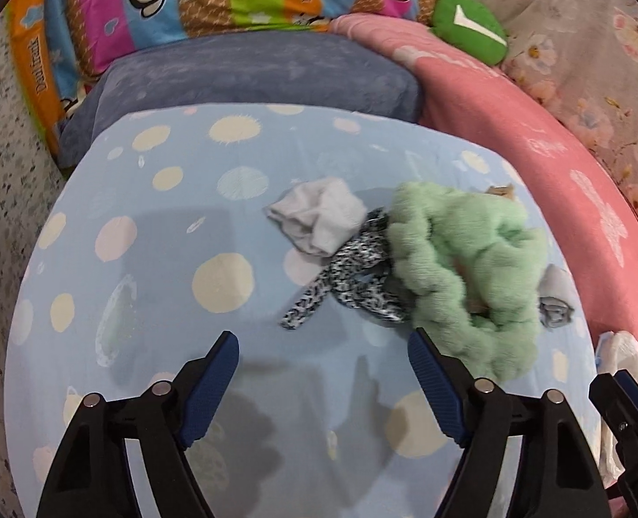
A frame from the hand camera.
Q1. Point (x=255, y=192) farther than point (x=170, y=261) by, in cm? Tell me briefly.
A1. Roughly 4.6 cm.

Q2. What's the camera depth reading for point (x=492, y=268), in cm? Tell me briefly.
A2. Point (x=492, y=268) sits about 14.5 cm away.

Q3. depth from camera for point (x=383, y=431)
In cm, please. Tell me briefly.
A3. The depth is 14.9 cm.

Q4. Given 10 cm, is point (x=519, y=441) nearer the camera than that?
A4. no

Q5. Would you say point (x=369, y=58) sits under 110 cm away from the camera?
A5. yes

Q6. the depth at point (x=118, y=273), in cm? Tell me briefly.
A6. It's about 17.3 cm away.

